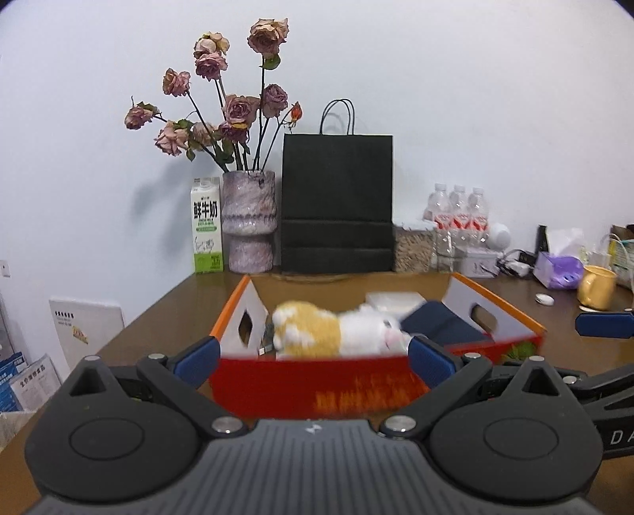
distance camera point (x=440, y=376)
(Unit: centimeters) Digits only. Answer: 10.5
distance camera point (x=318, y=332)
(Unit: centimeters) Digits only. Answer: 26.0
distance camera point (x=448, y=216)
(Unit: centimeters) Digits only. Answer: 72.4
